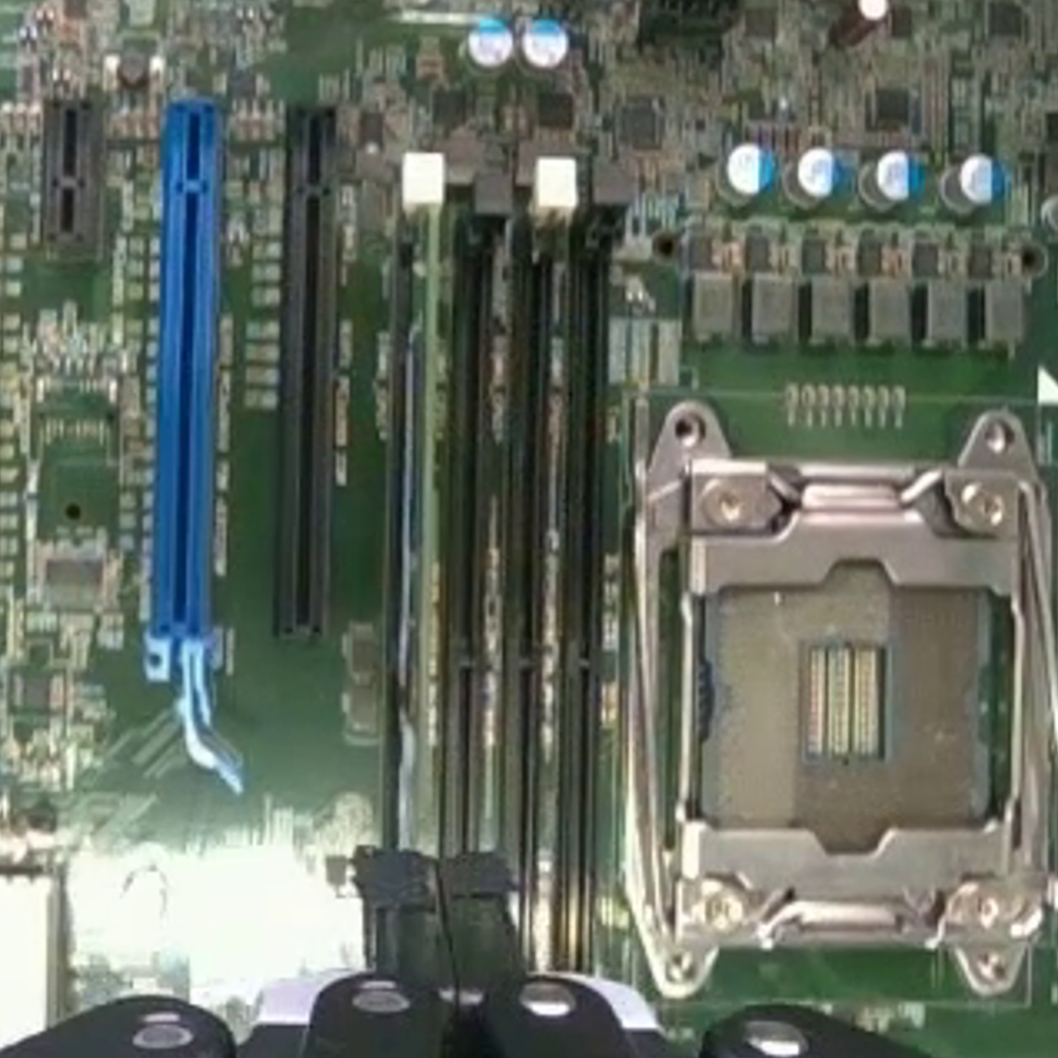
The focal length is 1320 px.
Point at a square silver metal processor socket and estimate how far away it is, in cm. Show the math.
Position in the image: (863, 543)
Opposite edges: (853, 943), (861, 464)
Size in the image = √((861 - 853)² + (943 - 464)²) = 479 px
True size ≈ 8.3 cm
Distance from the camera = focal length · true size / size in the image = 1320 · 8.3 / 479 = 22.9 cm
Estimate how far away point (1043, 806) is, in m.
0.229
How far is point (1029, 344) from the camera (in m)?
0.234
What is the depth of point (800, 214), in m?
0.233
